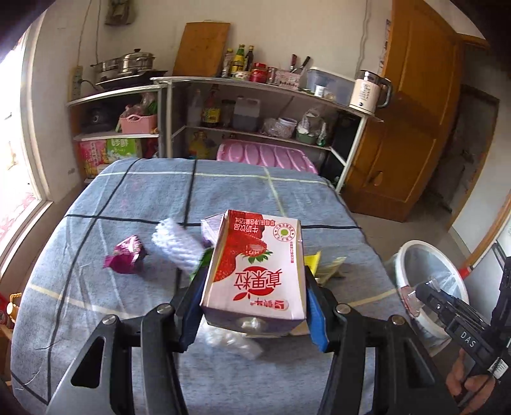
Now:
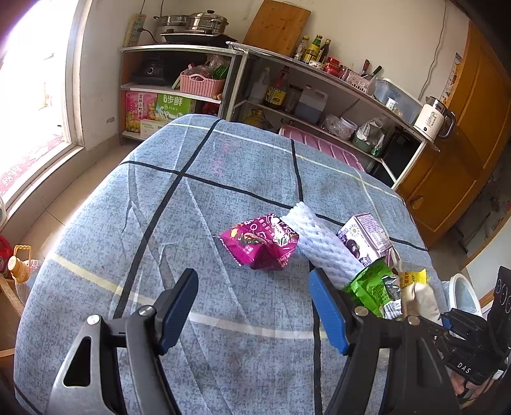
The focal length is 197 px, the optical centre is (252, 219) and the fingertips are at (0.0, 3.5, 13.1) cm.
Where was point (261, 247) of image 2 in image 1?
[115, 257]
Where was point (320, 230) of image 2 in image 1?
[176, 238]
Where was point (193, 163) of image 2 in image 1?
[107, 206]
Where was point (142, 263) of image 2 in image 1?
[71, 280]
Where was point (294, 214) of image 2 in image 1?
[160, 229]
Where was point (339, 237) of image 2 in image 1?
[200, 240]
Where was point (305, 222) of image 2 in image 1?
[166, 233]
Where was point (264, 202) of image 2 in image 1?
[150, 225]
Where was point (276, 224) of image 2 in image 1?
[132, 241]
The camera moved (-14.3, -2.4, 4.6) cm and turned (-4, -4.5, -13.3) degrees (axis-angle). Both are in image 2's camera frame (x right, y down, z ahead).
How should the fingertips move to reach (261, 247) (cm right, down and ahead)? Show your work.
Match in image 1: (115, 257)
Lens distortion: too large to triangulate
Estimated depth: about 13.7 cm
Right of the camera = (x - centre x) * depth / focal length = (261 - 252) * 13.7 / 197 = 0.6 cm
Down from the camera = (y - centre y) * depth / focal length = (247 - 219) * 13.7 / 197 = 1.9 cm
From the fingertips = (right, down, depth) - fingertips = (0.6, 1.9, 13.7) - (0.0, 3.5, 13.1) = (0.6, -1.6, 0.6) cm
Is that point where the fingertips would close? maybe
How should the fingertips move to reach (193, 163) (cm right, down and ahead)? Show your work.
Match in image 1: (107, 206)
Lens distortion: too large to triangulate
Estimated depth: about 24.8 cm
Right of the camera: about -8.0 cm
Down from the camera: about -7.5 cm
From the fingertips = (right, down, depth) - fingertips = (-8.0, -7.5, 24.8) - (0.0, 3.5, 13.1) = (-8.0, -11.0, 11.7) cm
Is that point where the fingertips would close? no
